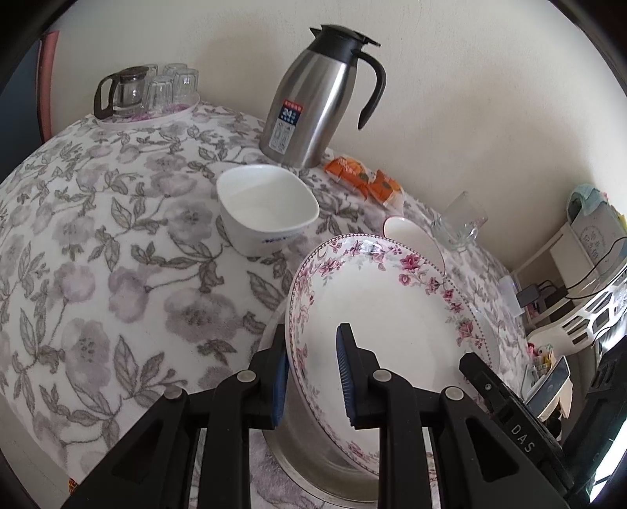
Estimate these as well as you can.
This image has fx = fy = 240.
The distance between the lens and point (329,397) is 0.13 meters.
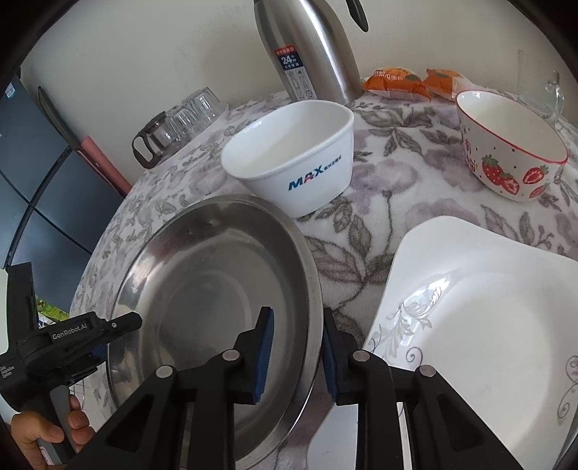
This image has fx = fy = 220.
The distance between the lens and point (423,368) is 0.06 meters.
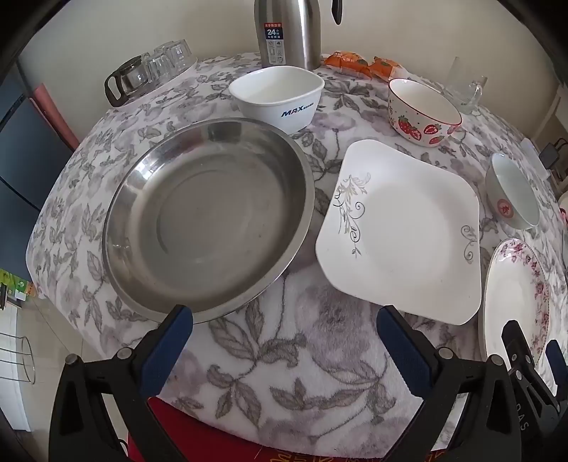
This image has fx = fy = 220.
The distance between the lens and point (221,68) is 0.38 meters.
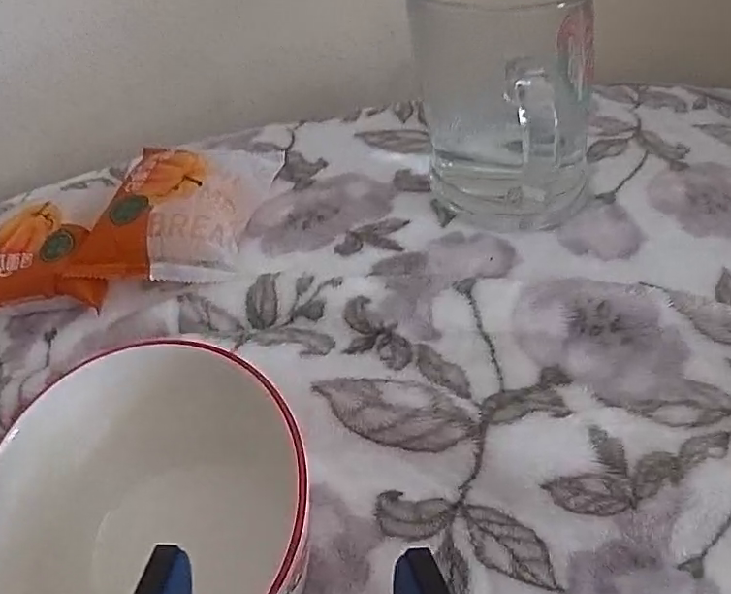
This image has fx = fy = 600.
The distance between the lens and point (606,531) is 0.18 meters.
